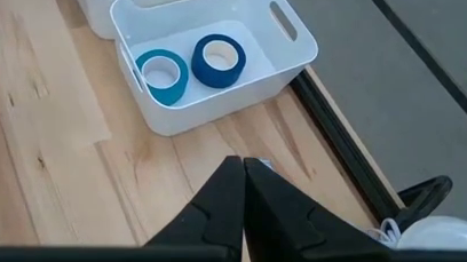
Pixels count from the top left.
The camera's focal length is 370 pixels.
The gripper's maximum opening is 30mm. Is the tape narrow enough to go between the fingers?
[A] Yes [B] No

B

The white bin @ column 246, row 13 remains still. In the picture, must the tape travel down or up to get to it?
[A] up [B] down

A

